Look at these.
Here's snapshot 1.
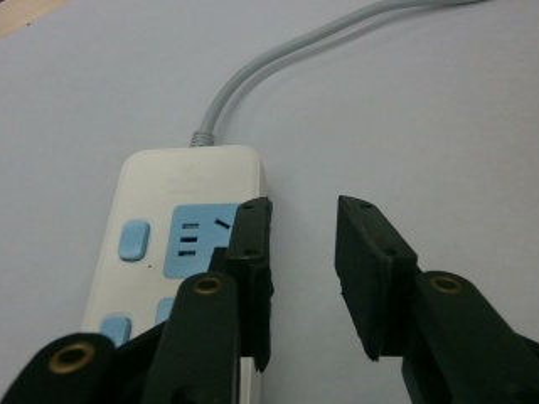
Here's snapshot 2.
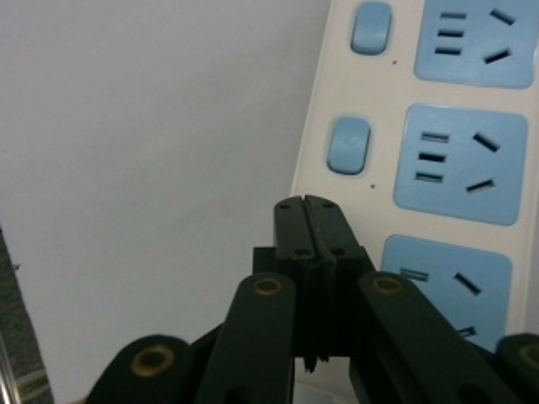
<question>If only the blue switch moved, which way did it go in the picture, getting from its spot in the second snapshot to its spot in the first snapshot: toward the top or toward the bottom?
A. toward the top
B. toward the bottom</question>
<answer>B. toward the bottom</answer>
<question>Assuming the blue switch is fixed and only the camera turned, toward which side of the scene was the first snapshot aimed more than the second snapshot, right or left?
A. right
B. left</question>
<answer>A. right</answer>
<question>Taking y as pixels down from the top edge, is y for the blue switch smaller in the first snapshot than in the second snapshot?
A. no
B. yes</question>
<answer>A. no</answer>
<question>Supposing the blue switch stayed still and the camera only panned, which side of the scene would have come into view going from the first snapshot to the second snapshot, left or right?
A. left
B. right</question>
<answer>A. left</answer>
